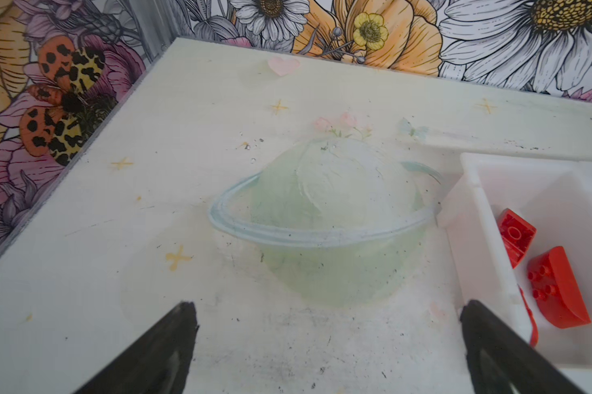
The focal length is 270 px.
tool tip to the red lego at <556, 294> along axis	0.10m
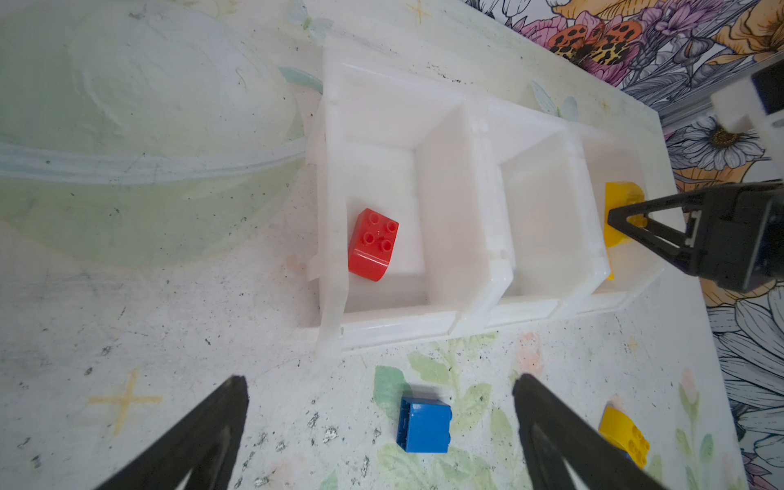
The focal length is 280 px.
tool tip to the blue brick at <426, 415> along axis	0.07m
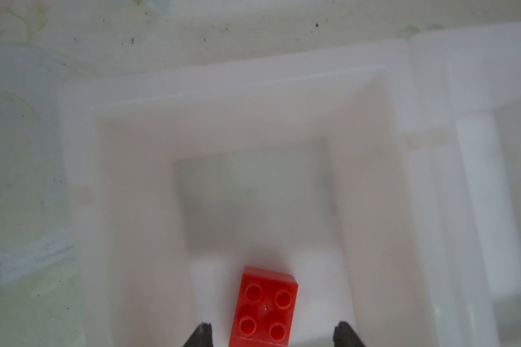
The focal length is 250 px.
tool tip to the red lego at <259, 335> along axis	0.03m
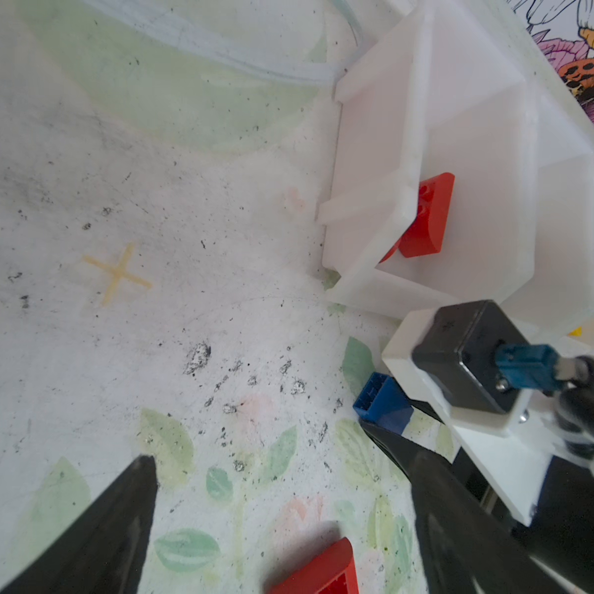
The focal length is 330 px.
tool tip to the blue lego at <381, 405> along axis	0.11m
